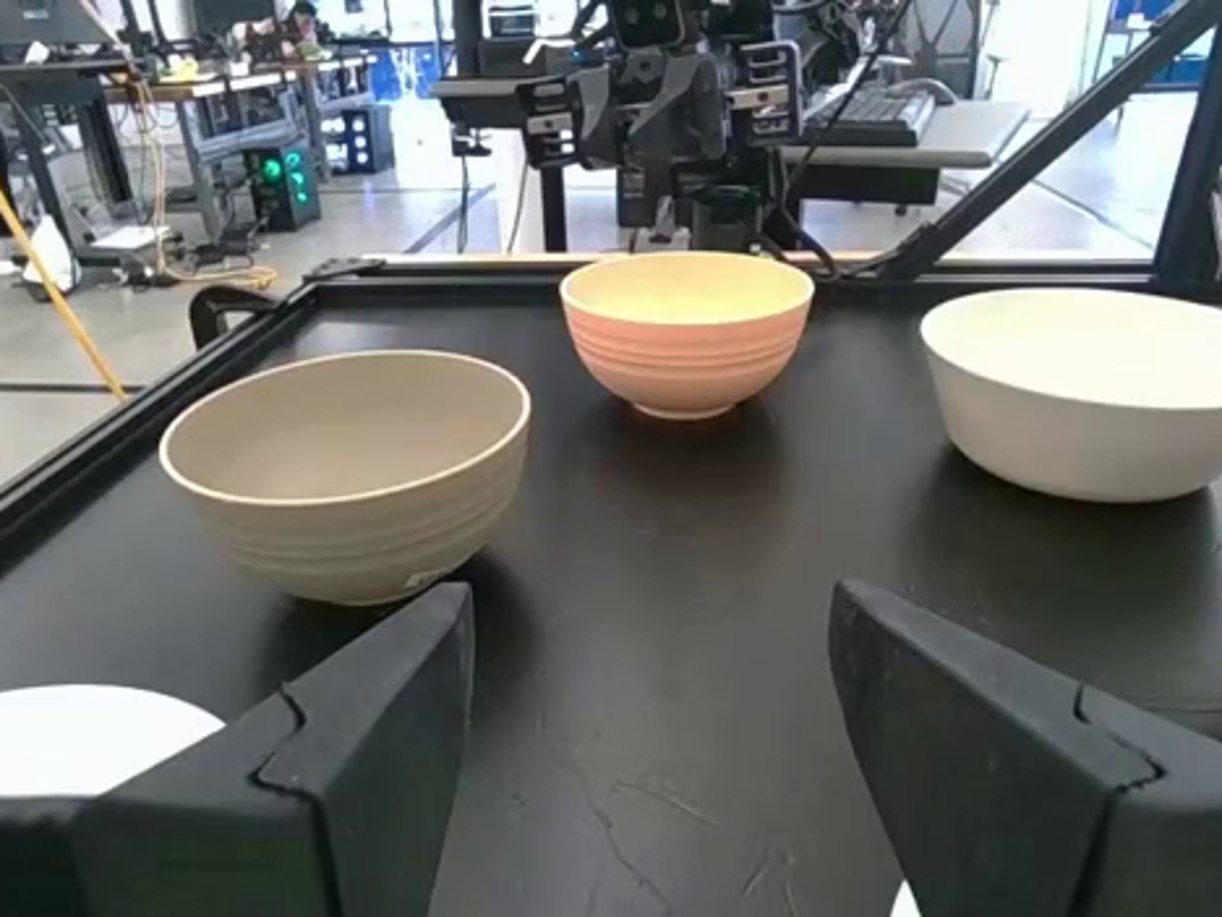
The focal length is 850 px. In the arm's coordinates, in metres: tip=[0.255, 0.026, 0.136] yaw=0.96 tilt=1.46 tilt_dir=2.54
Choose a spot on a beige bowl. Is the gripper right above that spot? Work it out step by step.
Beige bowl: pixel (348, 458)
Going straight down, the gripper lands: below the image
Error right in the image: about -0.132 m
Error up in the image: about 0.293 m
Image right, in the arm's axes = (cos(yaw), sin(yaw)) = (cos(0.96), sin(0.96)) = (0.574, 0.819)
Image up, in the arm's axes = (-sin(yaw), cos(yaw)) = (-0.819, 0.574)
Move = error right * image right + error up * image up = -0.132 * (0.574, 0.819) + 0.293 * (-0.819, 0.574) = (-0.316, 0.060) m
New position = tip + move = (0.255, 0.026) + (-0.316, 0.060) = (-0.061, 0.086) m
Distance to move = sqrt((-0.316)^2 + 0.060^2) = 0.322 m
Lined up (within 0.02 m)? 0.322 >= 0.02, so no
